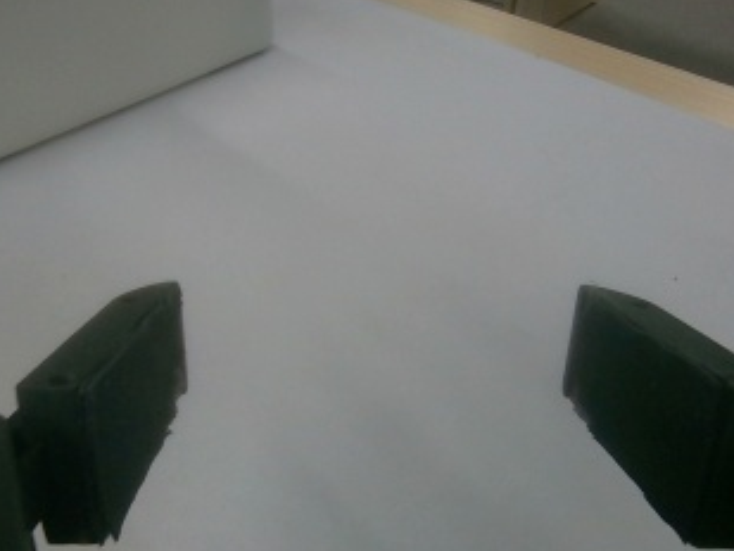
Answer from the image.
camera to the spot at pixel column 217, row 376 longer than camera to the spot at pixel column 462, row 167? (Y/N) N
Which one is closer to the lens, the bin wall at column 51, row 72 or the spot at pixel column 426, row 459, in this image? spot at pixel column 426, row 459
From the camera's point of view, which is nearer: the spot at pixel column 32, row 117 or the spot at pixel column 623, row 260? spot at pixel column 623, row 260
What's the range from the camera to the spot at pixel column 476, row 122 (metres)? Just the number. 0.331
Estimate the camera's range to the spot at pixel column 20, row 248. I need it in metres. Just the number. 0.263
